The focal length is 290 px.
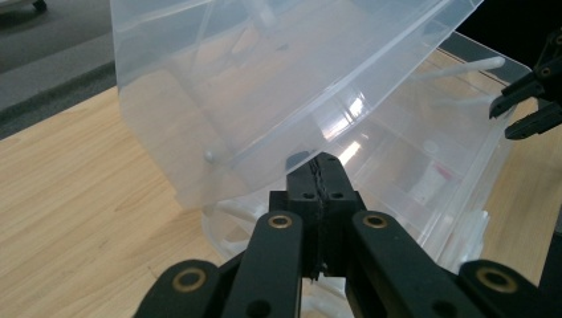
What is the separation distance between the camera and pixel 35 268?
0.936ft

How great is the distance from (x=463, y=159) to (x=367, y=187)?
172 millimetres

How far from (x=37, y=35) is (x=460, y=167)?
5.811 ft

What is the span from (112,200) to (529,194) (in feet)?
1.815

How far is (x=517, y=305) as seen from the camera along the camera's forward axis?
0.050 meters

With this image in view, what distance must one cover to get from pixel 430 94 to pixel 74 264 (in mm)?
556

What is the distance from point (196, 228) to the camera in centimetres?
32.8

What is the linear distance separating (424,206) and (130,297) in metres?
0.355

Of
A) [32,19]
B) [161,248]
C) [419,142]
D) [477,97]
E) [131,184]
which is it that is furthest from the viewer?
[32,19]

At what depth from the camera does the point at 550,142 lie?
0.467 meters

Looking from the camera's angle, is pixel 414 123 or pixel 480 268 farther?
pixel 414 123

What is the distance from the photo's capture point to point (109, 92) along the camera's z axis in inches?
16.82

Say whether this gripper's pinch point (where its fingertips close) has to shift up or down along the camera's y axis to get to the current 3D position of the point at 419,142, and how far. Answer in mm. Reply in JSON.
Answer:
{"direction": "up", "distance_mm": 33}

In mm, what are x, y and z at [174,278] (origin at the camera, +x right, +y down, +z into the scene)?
(-21, 24, 57)

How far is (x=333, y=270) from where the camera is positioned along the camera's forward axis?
0.083 m

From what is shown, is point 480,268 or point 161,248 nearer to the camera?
point 480,268

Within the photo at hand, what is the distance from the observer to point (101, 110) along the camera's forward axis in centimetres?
40.6

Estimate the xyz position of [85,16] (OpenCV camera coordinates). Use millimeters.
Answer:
(-996, -727, 1452)

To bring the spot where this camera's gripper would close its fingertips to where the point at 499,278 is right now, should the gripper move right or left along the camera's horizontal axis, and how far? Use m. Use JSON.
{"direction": "right", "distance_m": 0.034}

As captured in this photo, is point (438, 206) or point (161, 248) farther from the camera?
point (438, 206)

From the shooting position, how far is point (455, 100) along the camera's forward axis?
49.9 centimetres

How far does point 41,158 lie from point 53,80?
111.2 cm

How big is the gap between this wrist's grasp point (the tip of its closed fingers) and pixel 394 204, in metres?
0.290

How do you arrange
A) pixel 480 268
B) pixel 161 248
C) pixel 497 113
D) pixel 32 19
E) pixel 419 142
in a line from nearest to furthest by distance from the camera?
1. pixel 480 268
2. pixel 497 113
3. pixel 161 248
4. pixel 419 142
5. pixel 32 19

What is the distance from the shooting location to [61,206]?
323 mm

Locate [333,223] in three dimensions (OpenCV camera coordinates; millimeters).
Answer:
(15, 18, 82)

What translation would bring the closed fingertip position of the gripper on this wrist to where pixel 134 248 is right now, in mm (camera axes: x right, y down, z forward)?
(-167, 88, 194)
